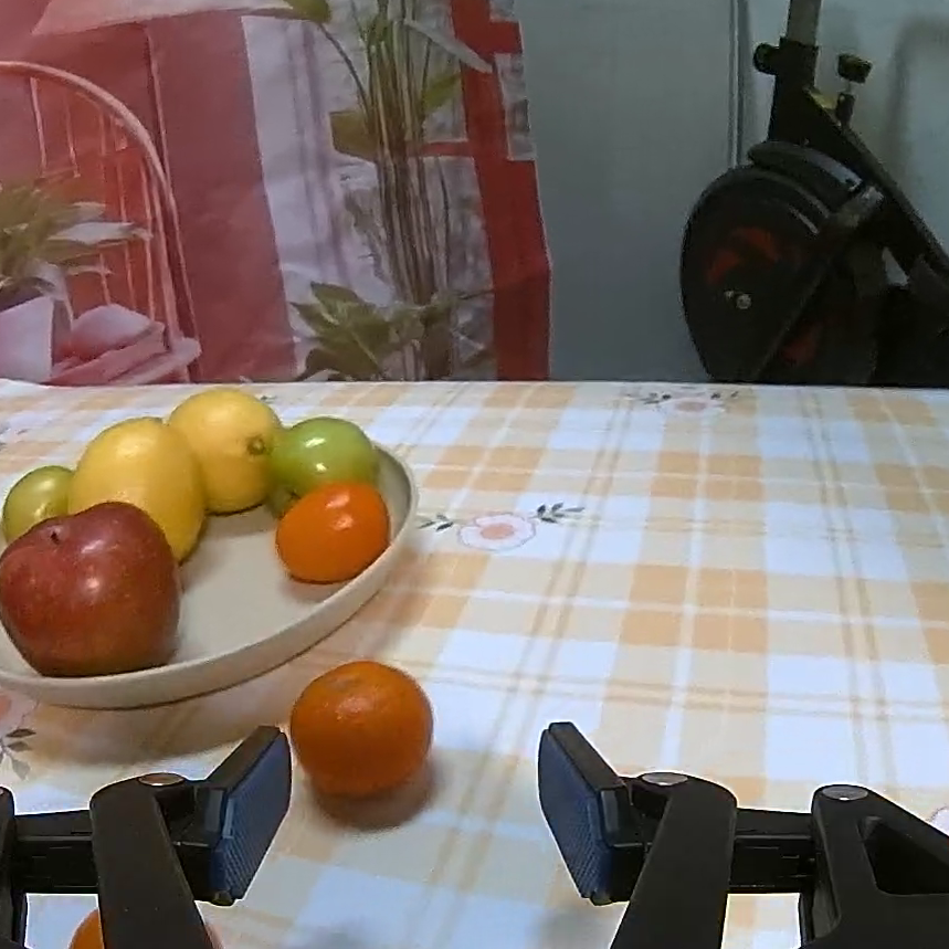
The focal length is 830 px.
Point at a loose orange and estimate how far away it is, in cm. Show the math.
Position in the image: (361, 728)
Opposite edges: (332, 668), (396, 796)
Size in pixels = √((396 - 332)² + (796 - 668)²) = 143 px
Physical size ≈ 3.7 cm
Distance from the camera = focal length · physical size / size in pixels = 830 · 3.7 / 143 = 21.5 cm
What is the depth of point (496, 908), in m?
0.180
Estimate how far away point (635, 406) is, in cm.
43.8
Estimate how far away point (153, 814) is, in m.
0.089
